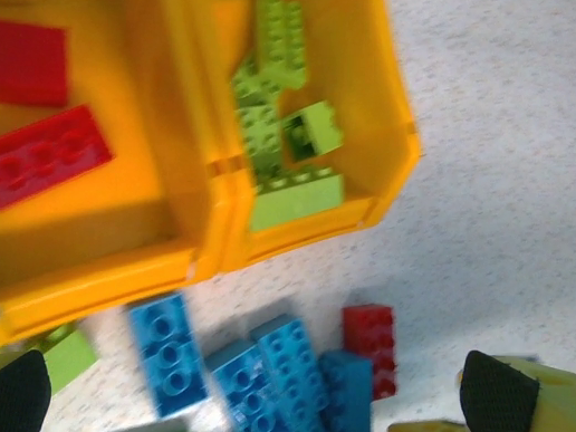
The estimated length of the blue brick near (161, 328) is 6.6 centimeters.
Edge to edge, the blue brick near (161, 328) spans 3.1 centimeters.
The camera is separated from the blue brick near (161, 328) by 24.2 centimeters.
